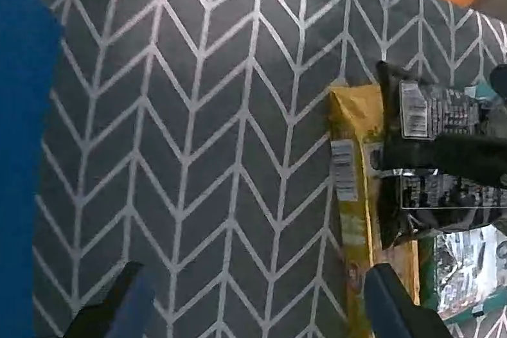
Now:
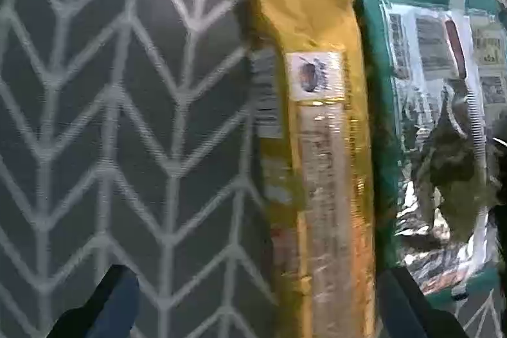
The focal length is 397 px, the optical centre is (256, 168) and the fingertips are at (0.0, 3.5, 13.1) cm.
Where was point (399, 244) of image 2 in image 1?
[436, 273]
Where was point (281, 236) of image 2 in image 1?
[357, 267]
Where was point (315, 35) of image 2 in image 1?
[377, 128]
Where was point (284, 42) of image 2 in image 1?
[359, 136]
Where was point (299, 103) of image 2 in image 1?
[369, 177]
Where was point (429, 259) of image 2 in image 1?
[456, 285]
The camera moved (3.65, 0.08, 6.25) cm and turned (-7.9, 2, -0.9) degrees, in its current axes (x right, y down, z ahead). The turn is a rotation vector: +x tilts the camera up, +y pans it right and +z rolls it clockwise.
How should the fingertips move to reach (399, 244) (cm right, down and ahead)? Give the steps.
Match in image 1: (436, 273)
Lens distortion: too large to triangulate
Estimated depth ≈ 15.9 cm
Right of the camera ≈ 6.1 cm
Down from the camera ≈ 3.3 cm
Offset = (right, down, depth) - fingertips = (6.1, 3.3, 15.9) - (0.0, 3.5, 13.1) = (6.1, -0.2, 2.8) cm
Would the fingertips close on that exact spot? no
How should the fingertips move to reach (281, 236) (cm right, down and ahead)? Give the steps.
Match in image 1: (357, 267)
Lens distortion: too large to triangulate
Estimated depth ≈ 14.8 cm
Right of the camera = (x - centre x) · depth / focal length = (281 - 256) · 14.8 / 397 = 0.9 cm
Down from the camera = (y - centre y) · depth / focal length = (236 - 168) · 14.8 / 397 = 2.5 cm
Offset = (right, down, depth) - fingertips = (0.9, 2.5, 14.8) - (0.0, 3.5, 13.1) = (0.9, -1.0, 1.7) cm
Would the fingertips close on that exact spot? no
